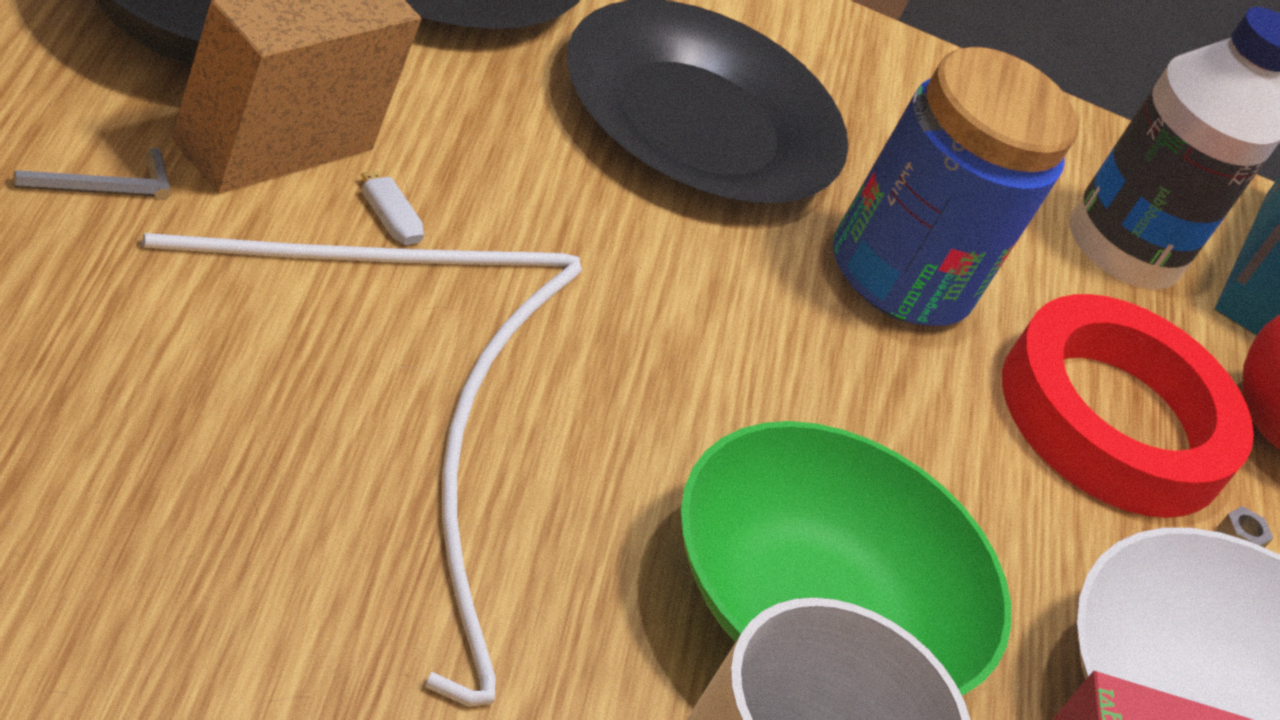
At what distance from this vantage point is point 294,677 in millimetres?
746

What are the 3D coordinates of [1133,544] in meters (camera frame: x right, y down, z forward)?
(0.197, 0.074, 0.892)

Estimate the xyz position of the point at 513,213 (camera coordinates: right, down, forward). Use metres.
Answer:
(-0.054, -0.062, 0.952)

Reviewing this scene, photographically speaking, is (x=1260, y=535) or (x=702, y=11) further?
(x=702, y=11)

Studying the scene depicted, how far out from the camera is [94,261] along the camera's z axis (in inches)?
33.25

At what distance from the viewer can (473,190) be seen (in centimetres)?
95.3

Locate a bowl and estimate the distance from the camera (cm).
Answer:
[843,540], 87.9 cm

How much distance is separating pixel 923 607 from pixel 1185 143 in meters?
0.293

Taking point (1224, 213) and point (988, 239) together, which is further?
point (1224, 213)

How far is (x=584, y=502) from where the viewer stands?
0.850 meters

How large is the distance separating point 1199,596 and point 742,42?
350 mm

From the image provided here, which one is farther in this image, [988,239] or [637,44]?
[637,44]

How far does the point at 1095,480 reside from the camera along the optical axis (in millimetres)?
956

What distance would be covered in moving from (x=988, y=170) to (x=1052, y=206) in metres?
0.181

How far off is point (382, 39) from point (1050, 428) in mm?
327

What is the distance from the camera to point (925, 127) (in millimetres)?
943

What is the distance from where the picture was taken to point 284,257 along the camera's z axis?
883 millimetres

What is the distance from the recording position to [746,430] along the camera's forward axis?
2.820 feet

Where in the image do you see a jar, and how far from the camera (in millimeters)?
(955, 186), 940 millimeters
